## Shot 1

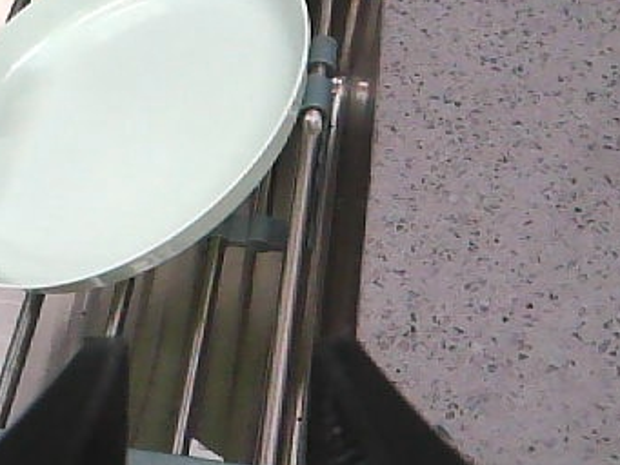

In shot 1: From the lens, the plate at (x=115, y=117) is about 0.383 m away.
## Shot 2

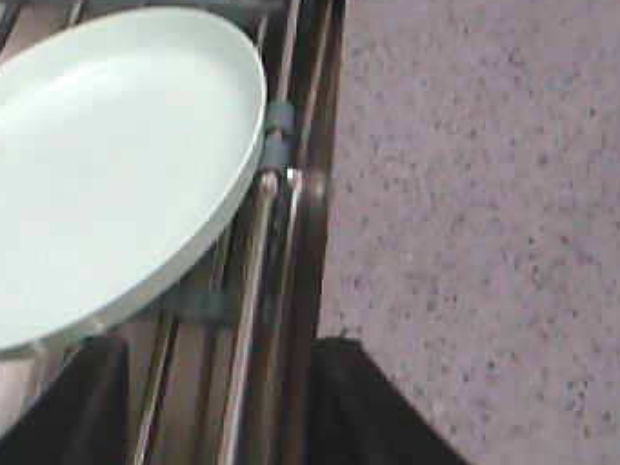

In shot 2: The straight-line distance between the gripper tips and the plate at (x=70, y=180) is 0.266 m.
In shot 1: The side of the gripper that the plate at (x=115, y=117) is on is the left.
